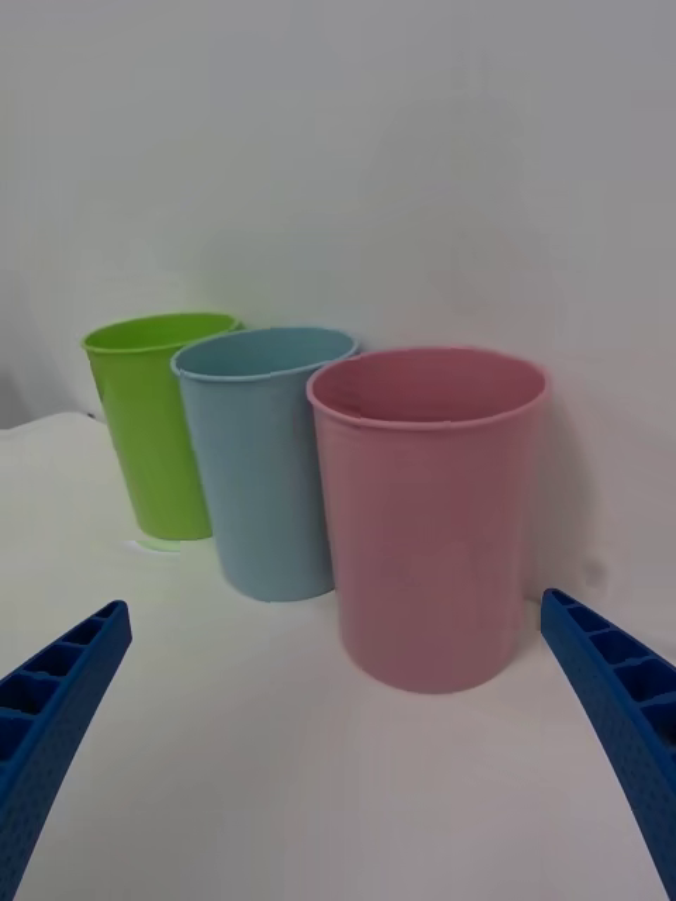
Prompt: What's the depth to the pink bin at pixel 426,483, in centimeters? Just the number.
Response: 32.7

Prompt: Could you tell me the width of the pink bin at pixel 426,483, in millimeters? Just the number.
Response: 132

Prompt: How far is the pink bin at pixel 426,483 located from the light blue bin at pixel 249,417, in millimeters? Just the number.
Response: 162

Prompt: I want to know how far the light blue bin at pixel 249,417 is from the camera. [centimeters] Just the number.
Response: 42.8

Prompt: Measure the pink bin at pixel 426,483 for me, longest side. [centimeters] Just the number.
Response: 26.4

